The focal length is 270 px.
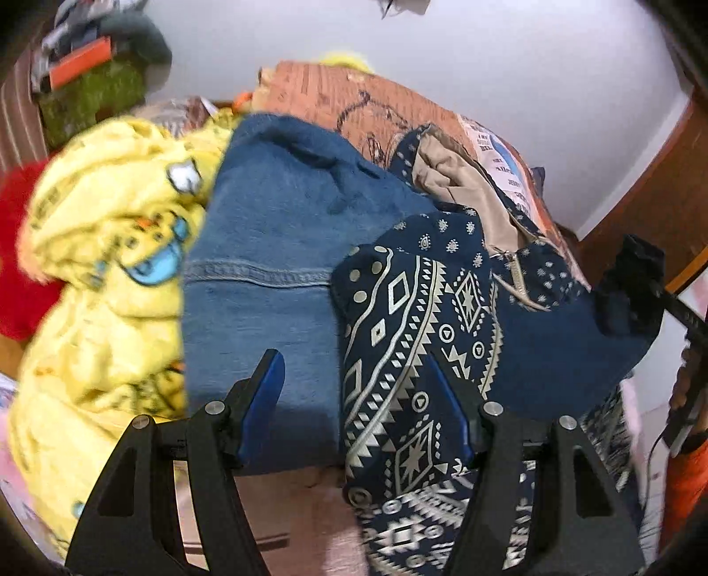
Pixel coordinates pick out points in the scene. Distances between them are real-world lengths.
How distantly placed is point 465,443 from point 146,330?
0.700ft

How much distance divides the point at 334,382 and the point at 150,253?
0.17 meters

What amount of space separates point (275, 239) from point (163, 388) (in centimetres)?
14.0

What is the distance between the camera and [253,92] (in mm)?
291

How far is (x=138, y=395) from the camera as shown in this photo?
0.14m

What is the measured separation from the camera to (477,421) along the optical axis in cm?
6.8

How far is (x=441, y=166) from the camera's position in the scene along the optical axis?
15.46 inches

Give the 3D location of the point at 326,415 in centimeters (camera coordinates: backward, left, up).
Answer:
(-13.8, 1.6, -7.2)

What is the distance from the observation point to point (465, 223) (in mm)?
207

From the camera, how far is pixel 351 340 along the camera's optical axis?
150mm

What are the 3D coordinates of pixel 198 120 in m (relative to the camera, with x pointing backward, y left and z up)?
(-0.504, 0.393, 0.413)

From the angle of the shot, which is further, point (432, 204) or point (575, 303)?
point (575, 303)

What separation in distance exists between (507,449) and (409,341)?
0.291 feet

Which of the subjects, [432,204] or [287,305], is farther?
[432,204]

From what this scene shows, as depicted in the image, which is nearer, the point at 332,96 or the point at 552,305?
the point at 552,305

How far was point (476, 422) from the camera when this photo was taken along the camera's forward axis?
0.222 ft

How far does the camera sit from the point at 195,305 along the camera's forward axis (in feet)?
0.46
